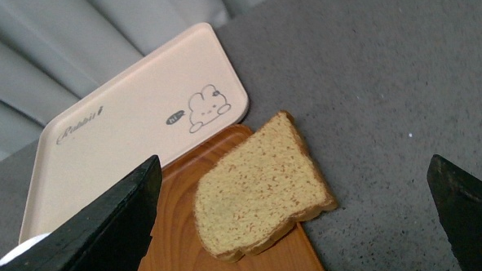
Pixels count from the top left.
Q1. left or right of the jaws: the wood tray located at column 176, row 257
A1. Left.

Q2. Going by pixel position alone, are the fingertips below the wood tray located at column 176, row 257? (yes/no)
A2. No.

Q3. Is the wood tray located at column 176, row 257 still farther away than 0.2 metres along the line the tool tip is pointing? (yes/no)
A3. No.

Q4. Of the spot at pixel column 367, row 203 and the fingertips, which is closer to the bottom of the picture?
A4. The spot at pixel column 367, row 203.

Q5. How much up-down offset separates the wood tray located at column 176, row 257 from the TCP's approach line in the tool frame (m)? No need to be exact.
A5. 0.26 metres down.

